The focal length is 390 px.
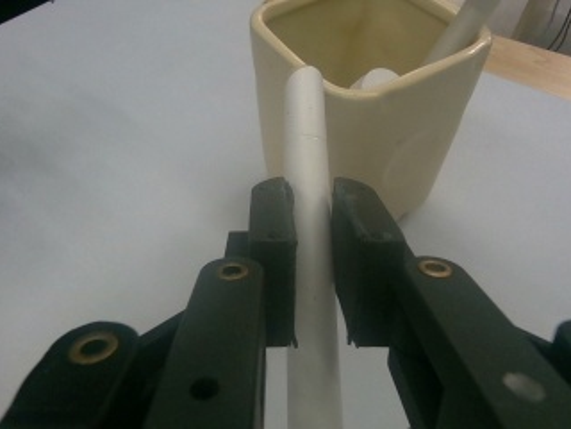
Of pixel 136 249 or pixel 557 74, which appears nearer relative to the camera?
pixel 136 249

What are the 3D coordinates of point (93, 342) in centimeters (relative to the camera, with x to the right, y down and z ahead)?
(-3.0, 2.0, 6.0)

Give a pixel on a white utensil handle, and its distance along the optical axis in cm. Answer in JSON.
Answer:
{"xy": [309, 161], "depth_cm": 9.9}

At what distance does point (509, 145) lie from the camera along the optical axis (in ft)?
0.892

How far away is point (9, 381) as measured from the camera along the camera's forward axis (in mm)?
185

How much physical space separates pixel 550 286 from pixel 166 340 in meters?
0.218

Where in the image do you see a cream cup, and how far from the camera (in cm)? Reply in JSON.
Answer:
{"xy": [377, 117], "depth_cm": 14.4}

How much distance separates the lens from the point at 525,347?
2.12 inches

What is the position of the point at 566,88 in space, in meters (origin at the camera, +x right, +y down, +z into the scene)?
(0.243, -0.109, 0.336)

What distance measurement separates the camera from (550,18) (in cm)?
129.4

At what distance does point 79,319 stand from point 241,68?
0.234 metres

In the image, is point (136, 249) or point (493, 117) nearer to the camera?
point (136, 249)

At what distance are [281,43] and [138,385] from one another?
0.136 m

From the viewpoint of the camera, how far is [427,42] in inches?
7.23

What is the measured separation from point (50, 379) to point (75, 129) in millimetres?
288

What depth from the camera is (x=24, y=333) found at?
0.655ft

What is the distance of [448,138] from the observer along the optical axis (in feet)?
0.616

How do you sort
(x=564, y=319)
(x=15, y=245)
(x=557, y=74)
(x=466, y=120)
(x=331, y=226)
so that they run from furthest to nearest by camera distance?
(x=557, y=74) → (x=466, y=120) → (x=15, y=245) → (x=564, y=319) → (x=331, y=226)

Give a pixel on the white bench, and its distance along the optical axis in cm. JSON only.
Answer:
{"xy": [84, 199], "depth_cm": 25.3}

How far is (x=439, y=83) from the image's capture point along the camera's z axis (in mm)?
148
